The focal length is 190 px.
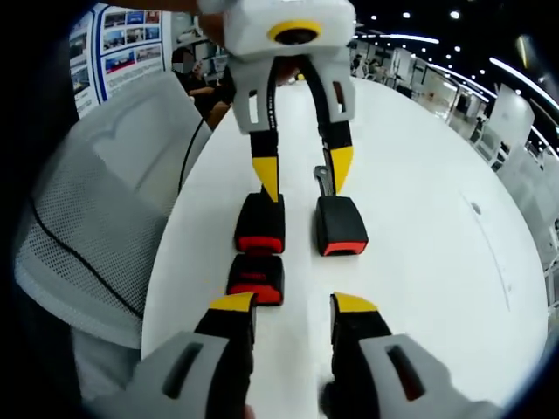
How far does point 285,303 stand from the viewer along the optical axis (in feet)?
0.54

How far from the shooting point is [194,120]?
0.34 metres

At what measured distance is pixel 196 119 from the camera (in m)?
0.35

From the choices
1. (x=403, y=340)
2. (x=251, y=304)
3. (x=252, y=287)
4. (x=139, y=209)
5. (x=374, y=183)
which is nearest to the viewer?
(x=403, y=340)

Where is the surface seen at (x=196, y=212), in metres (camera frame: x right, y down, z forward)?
(-0.121, -0.001, 0.230)

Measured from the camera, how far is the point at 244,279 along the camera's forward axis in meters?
0.15

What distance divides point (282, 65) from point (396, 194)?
0.25 m

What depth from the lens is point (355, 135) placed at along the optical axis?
388 mm

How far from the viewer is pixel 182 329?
13.6 cm

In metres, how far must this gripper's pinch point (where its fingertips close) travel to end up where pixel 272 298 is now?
0.03

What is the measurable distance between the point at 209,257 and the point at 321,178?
0.19m

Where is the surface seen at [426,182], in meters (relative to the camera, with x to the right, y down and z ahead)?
(0.291, -0.065, 0.296)

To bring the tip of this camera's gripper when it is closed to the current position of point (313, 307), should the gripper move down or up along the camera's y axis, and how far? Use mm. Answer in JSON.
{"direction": "down", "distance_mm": 29}

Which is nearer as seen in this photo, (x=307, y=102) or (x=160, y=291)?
(x=160, y=291)

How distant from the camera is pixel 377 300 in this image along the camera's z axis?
0.532 feet

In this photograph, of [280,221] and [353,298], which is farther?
[280,221]

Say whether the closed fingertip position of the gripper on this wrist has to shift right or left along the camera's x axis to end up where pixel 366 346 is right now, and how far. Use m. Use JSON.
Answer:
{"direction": "right", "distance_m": 0.027}

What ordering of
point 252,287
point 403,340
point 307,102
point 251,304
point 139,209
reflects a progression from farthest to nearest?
point 307,102
point 139,209
point 252,287
point 251,304
point 403,340

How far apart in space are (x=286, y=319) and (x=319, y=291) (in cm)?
4.3

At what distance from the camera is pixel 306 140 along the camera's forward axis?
0.36m

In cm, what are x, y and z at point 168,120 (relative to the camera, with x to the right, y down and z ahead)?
(-23.3, -18.5, 27.7)

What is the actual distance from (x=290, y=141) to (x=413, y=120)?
25.25 inches

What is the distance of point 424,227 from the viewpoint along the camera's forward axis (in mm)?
223

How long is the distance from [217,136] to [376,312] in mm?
414

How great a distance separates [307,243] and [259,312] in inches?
3.61

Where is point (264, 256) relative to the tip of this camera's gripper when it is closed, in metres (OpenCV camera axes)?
(-0.024, -0.021, 0.046)

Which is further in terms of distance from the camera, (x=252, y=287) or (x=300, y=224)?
(x=300, y=224)
